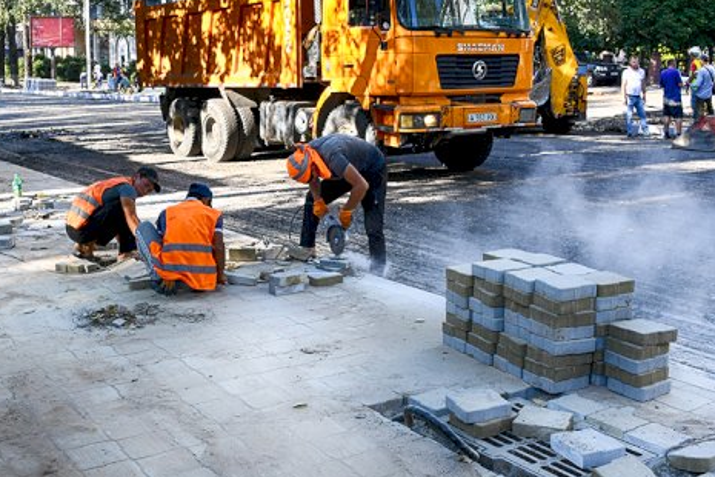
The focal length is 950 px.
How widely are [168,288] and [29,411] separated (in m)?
2.44

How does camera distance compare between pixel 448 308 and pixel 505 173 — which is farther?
pixel 505 173

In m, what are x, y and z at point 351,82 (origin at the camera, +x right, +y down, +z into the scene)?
(-0.09, -2.29, 13.95)

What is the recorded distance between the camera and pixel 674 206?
11.8 m

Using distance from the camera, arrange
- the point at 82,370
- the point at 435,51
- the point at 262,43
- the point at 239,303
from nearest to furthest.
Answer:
the point at 82,370, the point at 239,303, the point at 435,51, the point at 262,43

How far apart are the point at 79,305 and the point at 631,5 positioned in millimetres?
41959

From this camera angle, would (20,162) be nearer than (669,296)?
No

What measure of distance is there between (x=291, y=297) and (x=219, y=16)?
416 inches

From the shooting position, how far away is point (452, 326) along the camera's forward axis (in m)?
6.21

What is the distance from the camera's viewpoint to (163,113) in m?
20.0

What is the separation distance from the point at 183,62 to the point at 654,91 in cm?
2596

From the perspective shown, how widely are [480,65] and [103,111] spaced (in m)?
22.9

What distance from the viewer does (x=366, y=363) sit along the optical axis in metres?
5.95

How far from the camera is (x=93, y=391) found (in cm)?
546

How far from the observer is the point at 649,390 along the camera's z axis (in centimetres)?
537

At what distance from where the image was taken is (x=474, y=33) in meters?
13.7

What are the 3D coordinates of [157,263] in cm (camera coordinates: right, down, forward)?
(-159, 20, 749)

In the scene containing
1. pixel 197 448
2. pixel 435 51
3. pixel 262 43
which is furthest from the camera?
pixel 262 43

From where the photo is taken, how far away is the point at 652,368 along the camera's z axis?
5.37 metres

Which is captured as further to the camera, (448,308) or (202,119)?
(202,119)

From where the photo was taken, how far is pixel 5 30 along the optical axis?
59.2 meters

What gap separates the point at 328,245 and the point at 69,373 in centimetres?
402

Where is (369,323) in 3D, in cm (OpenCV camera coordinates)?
(9, 61, 679)
